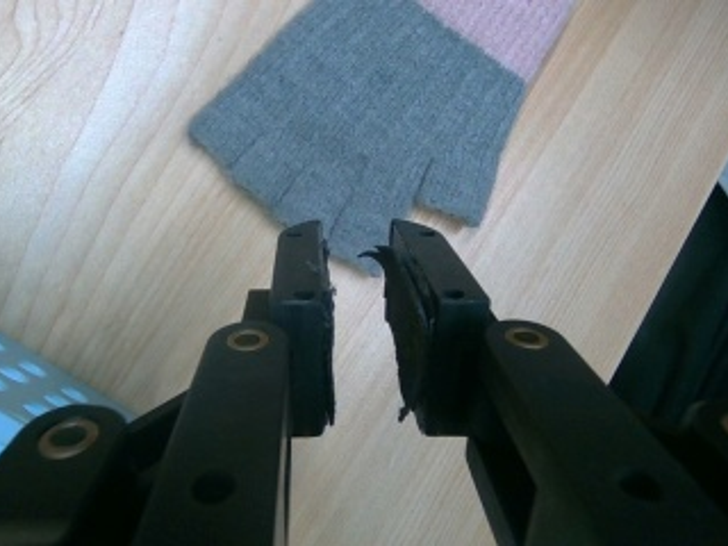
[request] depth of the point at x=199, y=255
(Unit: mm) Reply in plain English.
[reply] I'd say 182 millimeters.
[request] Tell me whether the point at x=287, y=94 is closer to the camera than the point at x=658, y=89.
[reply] Yes
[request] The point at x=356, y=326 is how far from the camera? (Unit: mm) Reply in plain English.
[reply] That's 197 millimeters.
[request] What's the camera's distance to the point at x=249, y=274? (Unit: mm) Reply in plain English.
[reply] That's 186 millimeters.
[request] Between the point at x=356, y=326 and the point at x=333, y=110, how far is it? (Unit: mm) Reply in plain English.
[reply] Approximately 88 millimeters.
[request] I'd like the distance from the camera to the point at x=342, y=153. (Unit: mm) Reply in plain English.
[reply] The point at x=342, y=153 sits about 199 millimeters away.
